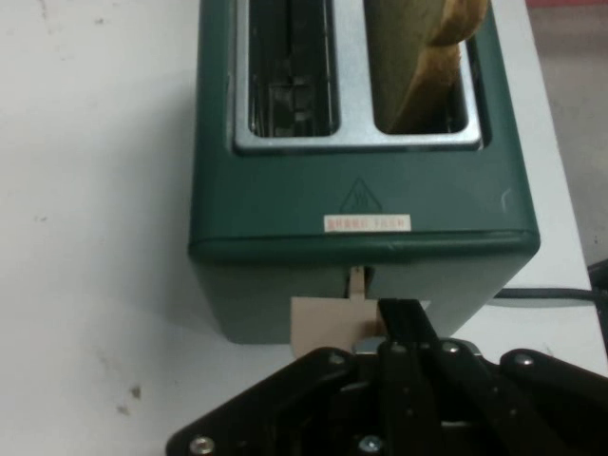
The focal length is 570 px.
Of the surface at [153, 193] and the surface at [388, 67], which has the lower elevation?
Of the surface at [153, 193] and the surface at [388, 67], the surface at [153, 193] is lower.
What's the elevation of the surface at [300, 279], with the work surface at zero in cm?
The surface at [300, 279] is 13.4 centimeters above the work surface.
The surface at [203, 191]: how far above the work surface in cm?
Measured up from the work surface, the surface at [203, 191] is at 15.6 centimeters.
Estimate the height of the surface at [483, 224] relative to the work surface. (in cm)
Relative to the work surface, the height of the surface at [483, 224] is 15.7 centimeters.
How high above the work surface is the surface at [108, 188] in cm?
Measured up from the work surface, the surface at [108, 188] is at 0.0 centimeters.
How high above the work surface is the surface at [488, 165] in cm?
The surface at [488, 165] is 15.8 centimeters above the work surface.
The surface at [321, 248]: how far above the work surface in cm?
Measured up from the work surface, the surface at [321, 248] is at 15.5 centimeters.
